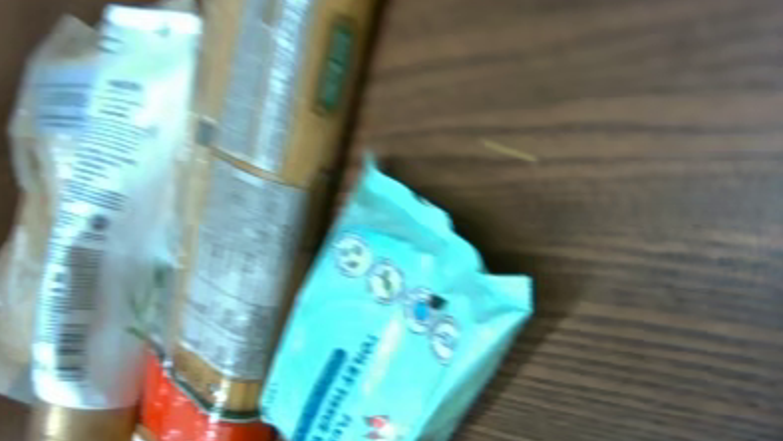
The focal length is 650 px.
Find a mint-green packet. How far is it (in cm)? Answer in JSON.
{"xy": [404, 322], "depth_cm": 19.9}
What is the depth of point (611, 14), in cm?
17.7
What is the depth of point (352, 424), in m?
0.211
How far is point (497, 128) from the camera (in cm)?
20.2
